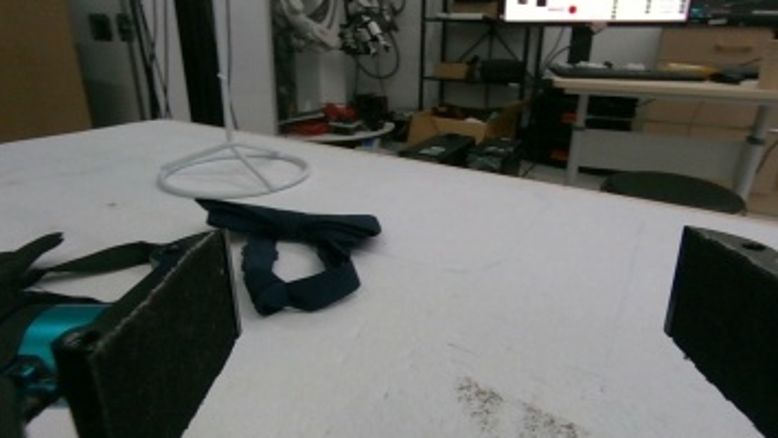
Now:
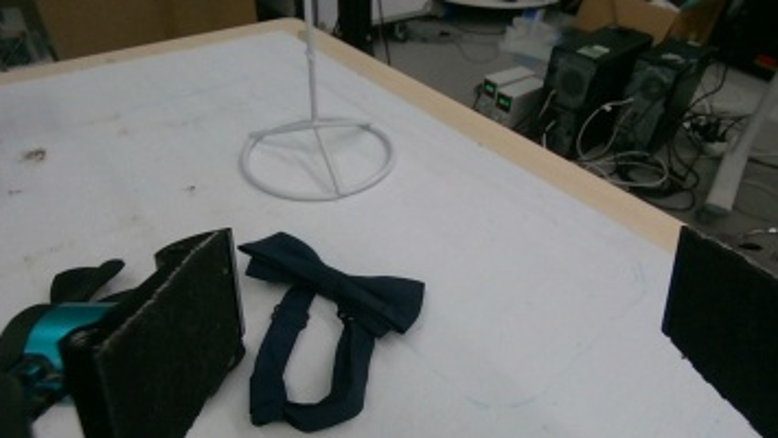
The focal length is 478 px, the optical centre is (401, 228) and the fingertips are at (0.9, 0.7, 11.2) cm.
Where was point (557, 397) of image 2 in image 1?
[517, 259]
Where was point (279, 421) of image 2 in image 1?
[283, 309]
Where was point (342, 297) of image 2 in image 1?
[307, 228]
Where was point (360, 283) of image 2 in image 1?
[321, 219]
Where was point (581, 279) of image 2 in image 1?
[499, 204]
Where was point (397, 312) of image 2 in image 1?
[363, 227]
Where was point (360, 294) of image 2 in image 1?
[323, 224]
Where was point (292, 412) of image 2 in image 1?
[295, 291]
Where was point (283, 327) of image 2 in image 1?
[257, 254]
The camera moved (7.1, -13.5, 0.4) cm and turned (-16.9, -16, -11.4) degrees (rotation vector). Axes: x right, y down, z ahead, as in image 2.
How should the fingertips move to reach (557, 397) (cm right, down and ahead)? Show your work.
Same point in image 1: (517, 259)
Lens distortion: small
Corrected for the turn = (517, 259) rotated by (16.9, 16, 11.4) degrees = (682, 152)
Shift in y = 152 - 397 = -245 px
Pixels from centre = 152 - 228 = -76 px
Depth = (focal length × move down - pixels from centre × move ahead) / shift = (478 × (-13.5) - (-76) × 0.4) / (-245) = (-6453 - (-30.4)) / (-245) = -6422.6 / (-245) = 26.2 cm
Right of the camera = (x - centre x) × depth / focal length = (557 - 401) × 26.2 / 478 = 8.6 cm
Down from the camera = (y - centre y) × depth / focal length = (397 - 228) × 26.2 / 478 = 9.3 cm
Offset = (right, down, depth) - fingertips = (8.6, 9.3, 26.2) - (0.9, 0.7, 11.2) = (7.7, 8.6, 15.0) cm
Is that point where the fingertips would close? no
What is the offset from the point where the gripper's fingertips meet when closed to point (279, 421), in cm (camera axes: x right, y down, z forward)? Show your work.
Same point in image 1: (283, 309)
Lens distortion: small
Corrected for the turn = (283, 309) rotated by (16.9, 16, 11.4) degrees = (420, 156)
Shift in y = 156 - 421 = -265 px
Pixels from centre = 156 - 228 = -72 px
Depth = (focal length × move down - pixels from centre × move ahead) / shift = (478 × (-13.5) - (-72) × 0.4) / (-265) = (-6453 - (-28.8)) / (-265) = -6424.2 / (-265) = 24.2 cm
Right of the camera = (x - centre x) × depth / focal length = (279 - 401) × 24.2 / 478 = -6.2 cm
Down from the camera = (y - centre y) × depth / focal length = (421 - 228) × 24.2 / 478 = 9.8 cm
Offset = (right, down, depth) - fingertips = (-6.2, 9.8, 24.2) - (0.9, 0.7, 11.2) = (-7.1, 9.1, 13.0) cm
Is that point where the fingertips would close? no
